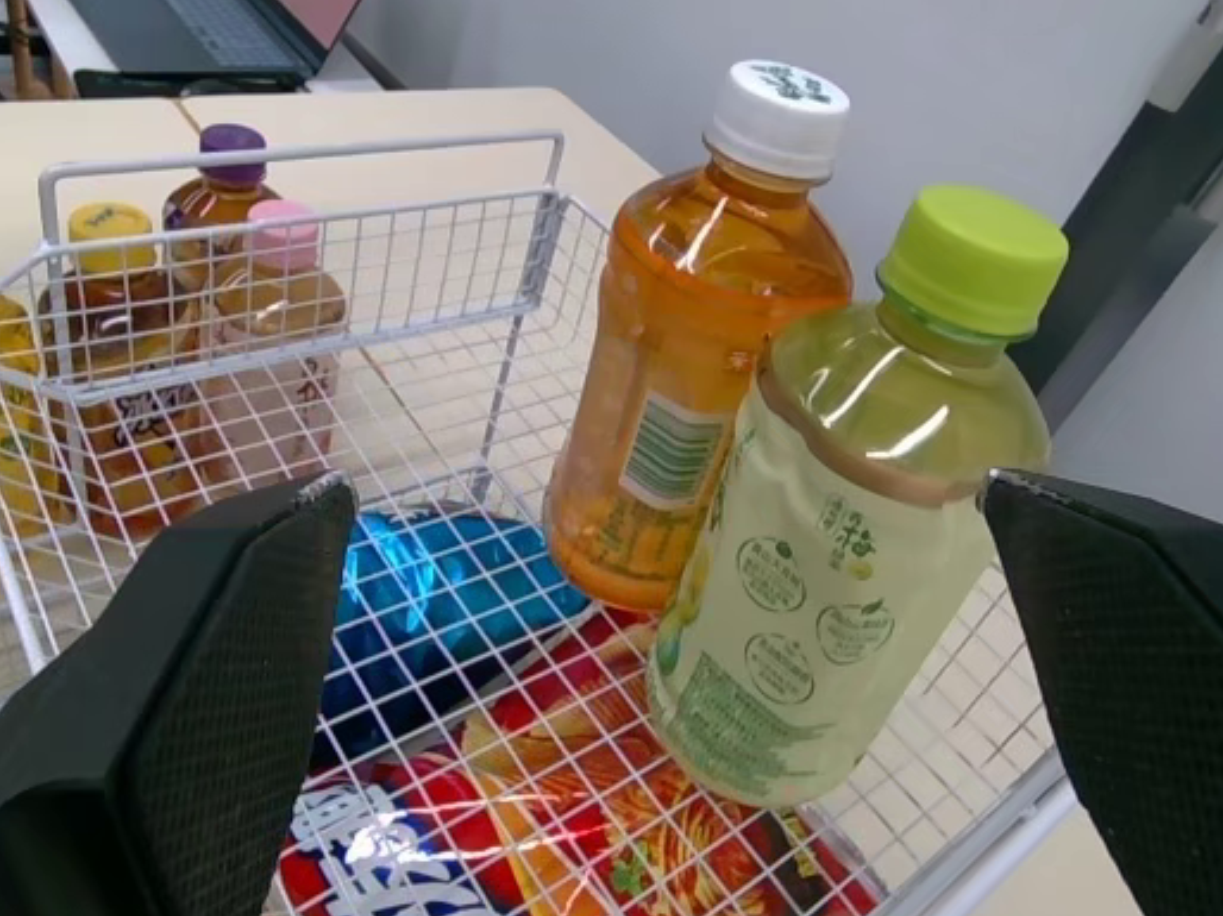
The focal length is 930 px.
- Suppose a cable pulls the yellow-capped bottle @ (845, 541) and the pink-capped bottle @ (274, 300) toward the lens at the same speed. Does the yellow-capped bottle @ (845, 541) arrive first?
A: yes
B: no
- A
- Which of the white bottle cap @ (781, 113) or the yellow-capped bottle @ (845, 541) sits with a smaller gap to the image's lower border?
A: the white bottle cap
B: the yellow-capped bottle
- B
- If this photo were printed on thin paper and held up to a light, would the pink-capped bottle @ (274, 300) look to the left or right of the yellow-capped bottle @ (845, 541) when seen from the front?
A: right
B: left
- B
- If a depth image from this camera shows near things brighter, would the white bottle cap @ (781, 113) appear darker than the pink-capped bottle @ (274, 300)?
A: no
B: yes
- A
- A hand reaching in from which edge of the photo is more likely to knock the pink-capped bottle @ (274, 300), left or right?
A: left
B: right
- A
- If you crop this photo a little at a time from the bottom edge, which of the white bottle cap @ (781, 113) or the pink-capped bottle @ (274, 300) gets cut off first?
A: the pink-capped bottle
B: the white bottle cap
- A
